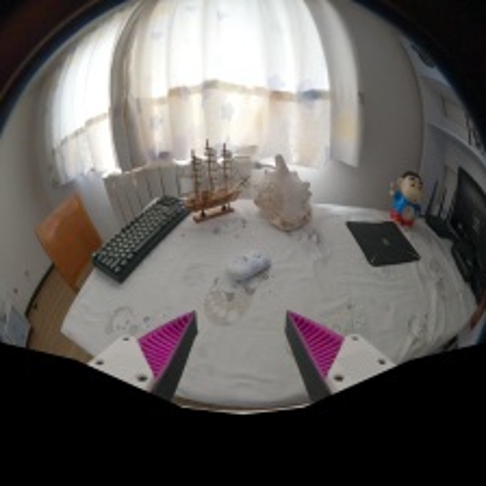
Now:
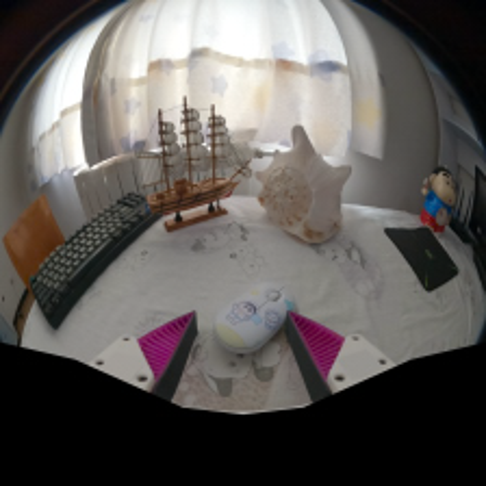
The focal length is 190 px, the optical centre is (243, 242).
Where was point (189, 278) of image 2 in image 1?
[212, 248]
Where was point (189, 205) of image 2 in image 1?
[211, 206]
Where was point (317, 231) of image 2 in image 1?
[290, 222]
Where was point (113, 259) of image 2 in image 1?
[162, 239]
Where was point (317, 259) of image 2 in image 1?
[287, 239]
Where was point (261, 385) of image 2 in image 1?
[248, 296]
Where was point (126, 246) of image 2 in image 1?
[170, 231]
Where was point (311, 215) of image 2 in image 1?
[285, 213]
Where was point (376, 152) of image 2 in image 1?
[352, 161]
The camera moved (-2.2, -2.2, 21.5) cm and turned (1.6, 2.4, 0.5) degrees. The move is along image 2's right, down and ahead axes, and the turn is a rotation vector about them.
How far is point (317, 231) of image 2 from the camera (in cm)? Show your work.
Match in image 1: (290, 222)
Lens distortion: too large to triangulate
Depth by eye ≈ 31.7 cm
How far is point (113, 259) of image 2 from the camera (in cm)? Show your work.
Match in image 1: (162, 239)
Lens distortion: too large to triangulate
Depth by eye ≈ 27.2 cm
